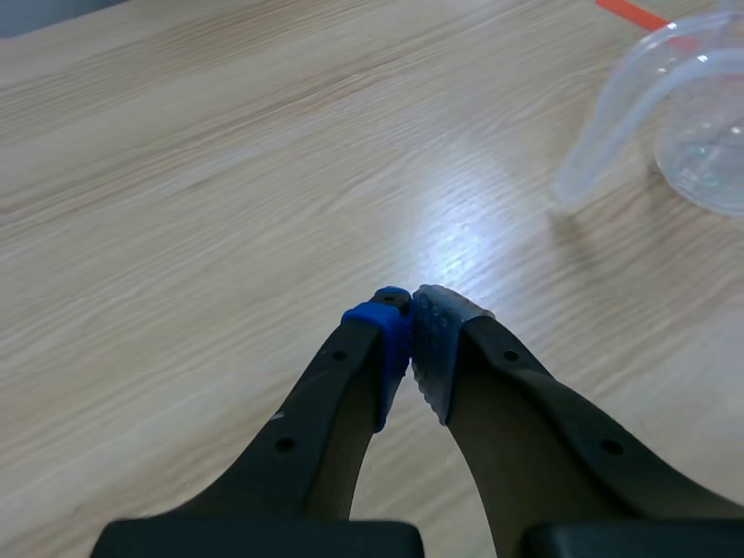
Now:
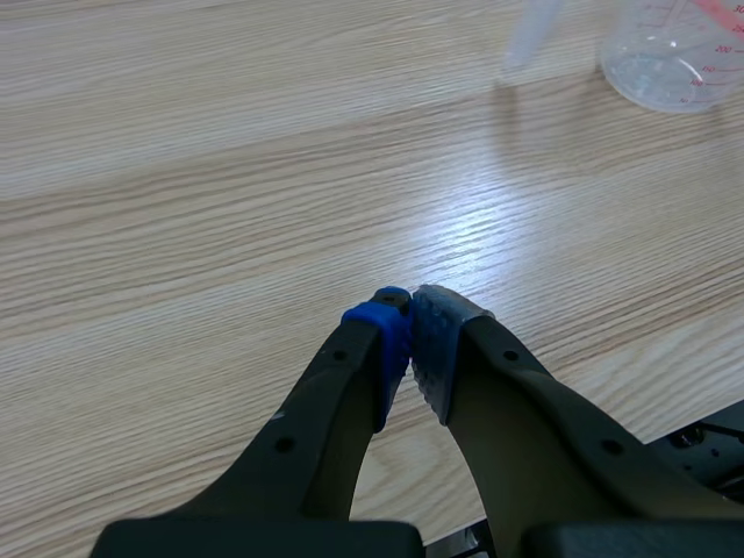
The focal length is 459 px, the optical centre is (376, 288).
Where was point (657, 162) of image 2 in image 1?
out of view
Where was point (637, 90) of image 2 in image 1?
[716, 200]
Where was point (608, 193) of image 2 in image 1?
[729, 340]
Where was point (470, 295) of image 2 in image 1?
hidden
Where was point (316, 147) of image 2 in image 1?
hidden
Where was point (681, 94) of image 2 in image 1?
out of view
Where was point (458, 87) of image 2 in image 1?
[512, 232]
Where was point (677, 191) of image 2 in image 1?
out of view
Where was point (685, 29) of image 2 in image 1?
out of view
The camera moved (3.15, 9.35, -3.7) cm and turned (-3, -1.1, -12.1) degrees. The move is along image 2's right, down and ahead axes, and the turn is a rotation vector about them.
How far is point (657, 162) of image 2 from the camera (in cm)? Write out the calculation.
In image 1: out of view, so can't triangulate
Depth ≈ 24.5 cm
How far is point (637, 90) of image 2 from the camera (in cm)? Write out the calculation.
In image 1: (716, 200)
Lens distortion: small
With the camera's turn undone = (716, 200) rotated by (3, 1.1, 12.1) degrees = (746, 250)
Shift in y = 250 − 90 = 160 px
Pixels from centre = 250 − 288 = -38 px
Depth = (focal length × move down − pixels from centre × move ahead) ÷ shift = (459 × 9.35 − (-38) × (-3.7)) ÷ 160 = (4291.65 − 140.6) ÷ 160 = 4151.05 ÷ 160 = 25.9 cm
